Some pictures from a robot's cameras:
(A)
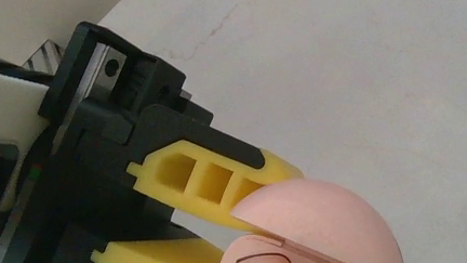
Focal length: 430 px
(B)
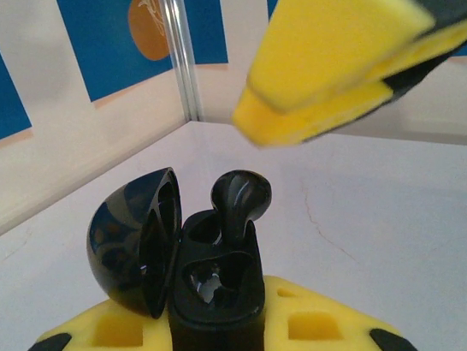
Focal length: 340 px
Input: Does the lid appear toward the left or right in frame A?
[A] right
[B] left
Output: A
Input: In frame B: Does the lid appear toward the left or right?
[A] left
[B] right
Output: A
